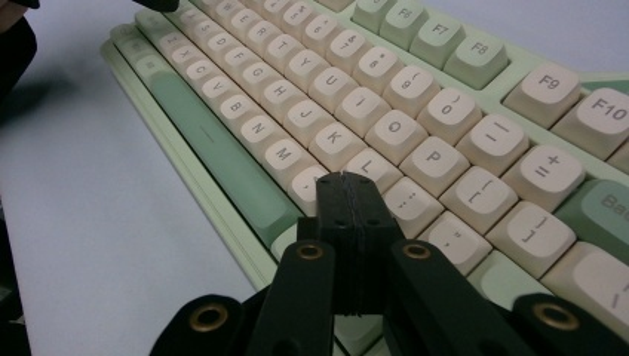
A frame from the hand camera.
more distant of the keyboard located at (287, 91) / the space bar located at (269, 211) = keyboard
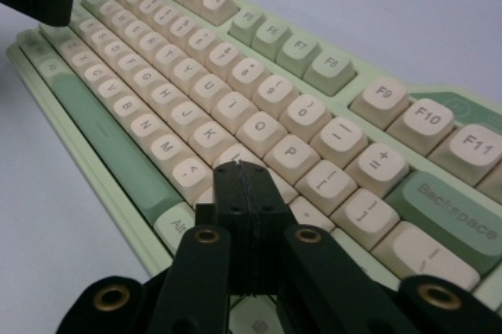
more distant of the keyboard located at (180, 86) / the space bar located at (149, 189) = keyboard
